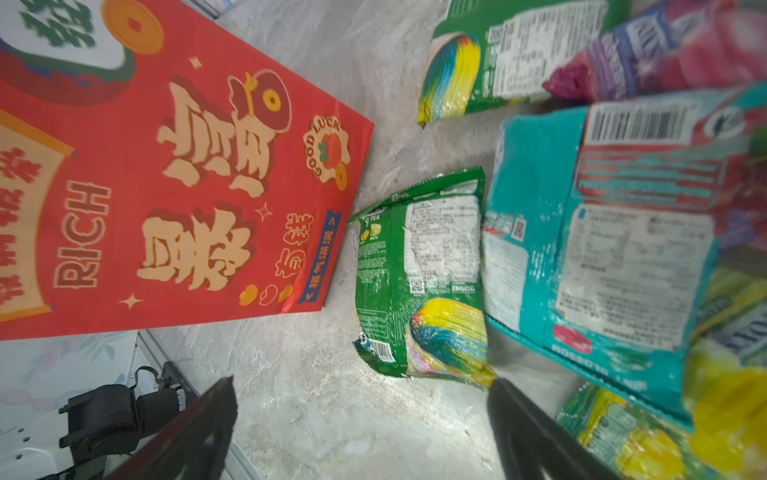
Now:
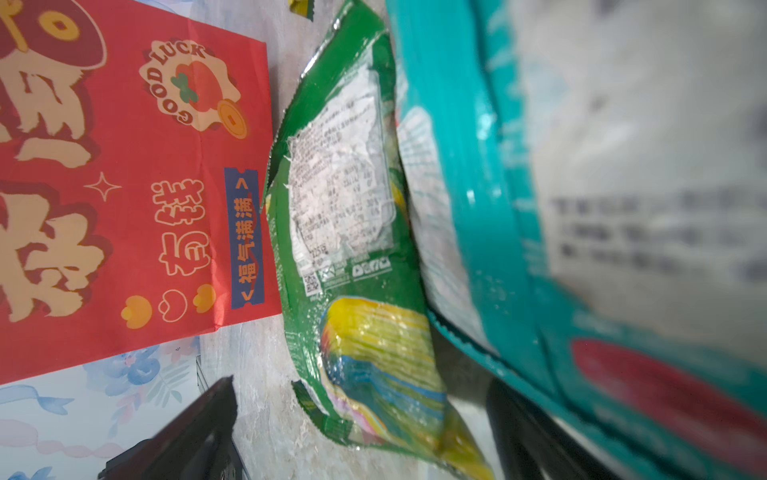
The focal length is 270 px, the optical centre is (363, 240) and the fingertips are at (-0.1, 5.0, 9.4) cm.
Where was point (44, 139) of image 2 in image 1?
[245, 176]
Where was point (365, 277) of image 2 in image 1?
[459, 292]
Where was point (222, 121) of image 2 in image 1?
[336, 177]
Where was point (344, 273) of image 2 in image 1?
[446, 287]
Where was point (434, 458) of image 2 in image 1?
[476, 373]
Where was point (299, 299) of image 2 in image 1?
[401, 292]
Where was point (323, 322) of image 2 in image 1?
[419, 308]
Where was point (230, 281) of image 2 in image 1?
[304, 285]
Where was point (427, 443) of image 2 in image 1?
[476, 367]
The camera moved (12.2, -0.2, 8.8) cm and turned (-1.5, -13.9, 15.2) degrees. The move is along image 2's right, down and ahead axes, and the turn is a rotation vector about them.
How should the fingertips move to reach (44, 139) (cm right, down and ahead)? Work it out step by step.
Same point in image 1: (245, 176)
Lens distortion: small
Corrected for the turn = (245, 176) rotated by (1.5, 13.9, -15.2) degrees = (303, 196)
Shift in x = 303 - 44 = 259 px
Pixels from centre = 303 - 363 = -60 px
Depth = (focal length × move right - pixels from centre × move ahead) / shift = (270 × 12.2 - (-60) × 8.8) / 259 = (3294 - (-528)) / 259 = 3822 / 259 = 14.8 cm
Right of the camera ≈ -17.5 cm
Down from the camera ≈ -5.2 cm
From the fingertips = (right, down, depth) - fingertips = (-17.5, -5.2, 14.8) - (-0.1, 5.0, 9.4) = (-17.4, -10.2, 5.4) cm
Between the fingers? no
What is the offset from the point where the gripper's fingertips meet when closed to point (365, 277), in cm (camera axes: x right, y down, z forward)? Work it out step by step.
Same point in image 1: (459, 292)
Lens distortion: small
Corrected for the turn = (459, 292) rotated by (1.5, 13.9, -15.2) degrees = (552, 251)
Shift in x = 552 - 365 = 187 px
Pixels from centre = 552 - 363 = 189 px
Depth = (focal length × move right - pixels from centre × move ahead) / shift = (270 × 12.2 - 189 × 8.8) / 187 = (3294 - 1663.2) / 187 = 1630.8 / 187 = 8.7 cm
Right of the camera = (x - centre x) × depth / focal length = (365 - 363) × 8.7 / 270 = 0.1 cm
Down from the camera = (y - centre y) × depth / focal length = (277 - 240) × 8.7 / 270 = 1.2 cm
From the fingertips = (right, down, depth) - fingertips = (0.1, 1.2, 8.7) - (-0.1, 5.0, 9.4) = (0.2, -3.8, -0.7) cm
Between the fingers? no
